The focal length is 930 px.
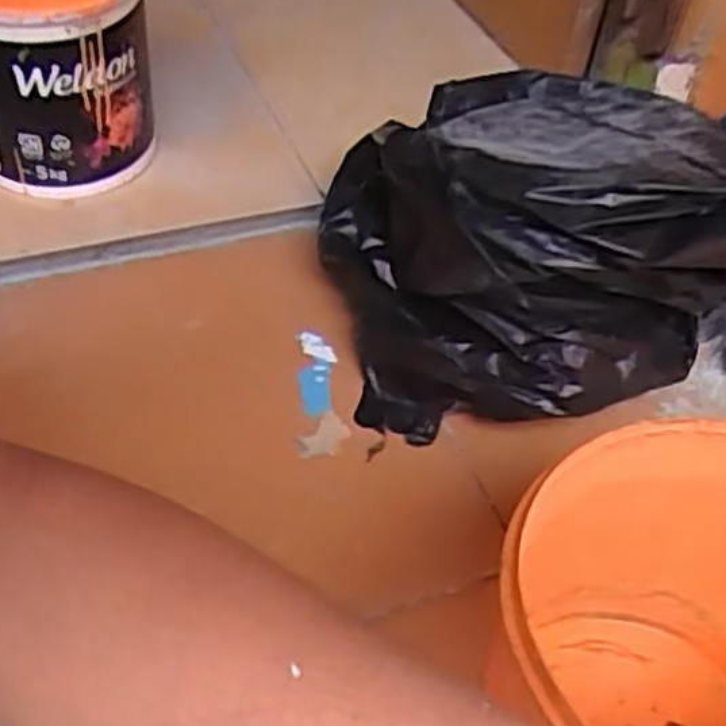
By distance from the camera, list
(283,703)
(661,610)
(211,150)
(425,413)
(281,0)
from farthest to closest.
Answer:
1. (281,0)
2. (211,150)
3. (425,413)
4. (661,610)
5. (283,703)

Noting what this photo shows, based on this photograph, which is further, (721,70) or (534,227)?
(721,70)

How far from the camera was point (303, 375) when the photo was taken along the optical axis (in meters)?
0.762

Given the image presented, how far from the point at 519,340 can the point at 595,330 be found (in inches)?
2.07

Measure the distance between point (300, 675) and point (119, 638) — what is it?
0.166 feet

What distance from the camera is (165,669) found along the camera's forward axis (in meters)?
0.230

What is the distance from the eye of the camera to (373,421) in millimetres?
729

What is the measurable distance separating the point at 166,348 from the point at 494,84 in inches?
14.68

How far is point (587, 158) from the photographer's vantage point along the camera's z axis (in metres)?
0.668

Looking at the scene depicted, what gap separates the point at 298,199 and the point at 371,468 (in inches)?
12.18

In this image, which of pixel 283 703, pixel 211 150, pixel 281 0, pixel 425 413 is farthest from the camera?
pixel 281 0

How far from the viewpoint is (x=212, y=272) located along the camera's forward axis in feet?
2.765

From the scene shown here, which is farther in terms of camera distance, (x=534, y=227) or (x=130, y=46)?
(x=130, y=46)

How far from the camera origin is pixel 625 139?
0.708 m

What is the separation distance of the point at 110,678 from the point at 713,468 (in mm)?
384

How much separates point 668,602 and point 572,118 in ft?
1.274

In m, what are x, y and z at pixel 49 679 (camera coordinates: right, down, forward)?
(-0.084, 0.084, 0.239)

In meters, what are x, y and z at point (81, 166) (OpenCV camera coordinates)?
(-0.255, -0.177, 0.841)

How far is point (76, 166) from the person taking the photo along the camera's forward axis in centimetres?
83.8

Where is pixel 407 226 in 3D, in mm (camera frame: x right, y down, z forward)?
(34, -106, 733)

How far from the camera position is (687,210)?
64.5 centimetres

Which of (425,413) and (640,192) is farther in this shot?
(425,413)

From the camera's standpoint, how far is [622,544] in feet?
1.874
